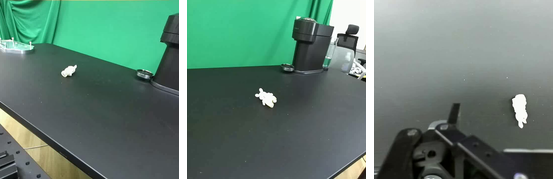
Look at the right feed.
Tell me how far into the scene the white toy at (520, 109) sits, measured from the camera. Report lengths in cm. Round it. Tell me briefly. 51 centimeters from the camera.
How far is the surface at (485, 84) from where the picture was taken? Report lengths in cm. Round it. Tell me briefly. Approximately 52 centimeters.
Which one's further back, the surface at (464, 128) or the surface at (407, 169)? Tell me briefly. The surface at (464, 128) is further.
